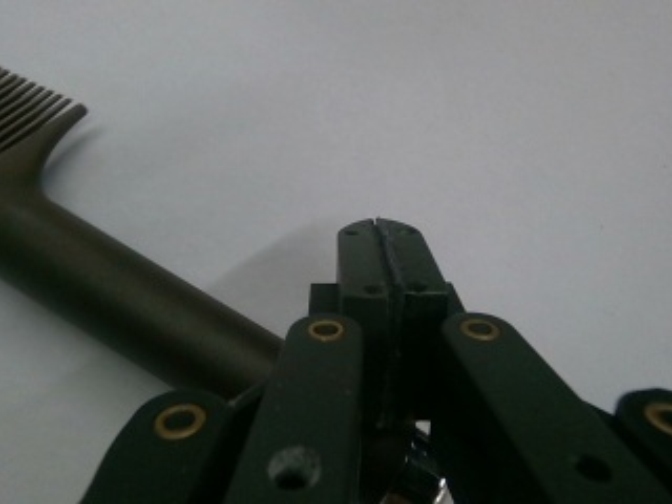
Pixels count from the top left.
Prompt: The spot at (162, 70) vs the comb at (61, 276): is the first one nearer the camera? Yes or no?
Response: no

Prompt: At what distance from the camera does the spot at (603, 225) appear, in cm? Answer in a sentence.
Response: The depth is 15.0 cm.

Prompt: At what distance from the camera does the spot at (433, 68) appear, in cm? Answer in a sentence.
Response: It's about 16.4 cm away.

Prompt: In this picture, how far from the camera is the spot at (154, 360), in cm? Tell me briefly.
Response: 8.1 cm.

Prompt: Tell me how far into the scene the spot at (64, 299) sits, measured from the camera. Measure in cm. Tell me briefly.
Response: Somewhere near 9.4 cm.

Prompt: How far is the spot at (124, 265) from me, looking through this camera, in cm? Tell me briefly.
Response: Depth: 8.4 cm.

